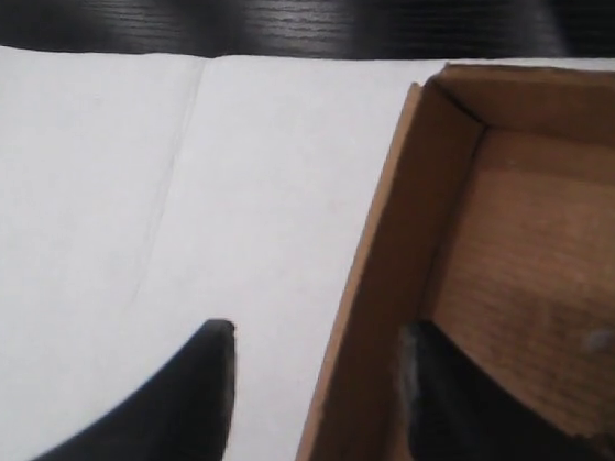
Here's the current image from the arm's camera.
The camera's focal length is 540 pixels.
Between the spot at pixel [128, 179] and the cardboard box located at [379, 289], what's closest to the camera? -> the cardboard box located at [379, 289]
Let me know the depth of the spot at pixel [158, 176]. Roughly is fine. -> approximately 0.32 meters
Estimate depth: the spot at pixel [504, 145]. Roughly is fine. -> approximately 0.19 meters
Which is at less depth: the spot at pixel [542, 161] or the spot at pixel [443, 354]? -> the spot at pixel [443, 354]
The spot at pixel [32, 0] — depth? Roughly is fine. -> approximately 0.47 meters
How far is the spot at pixel [227, 237] located from the cardboard box located at [379, 289]? Roughly is fine. -> approximately 0.12 meters
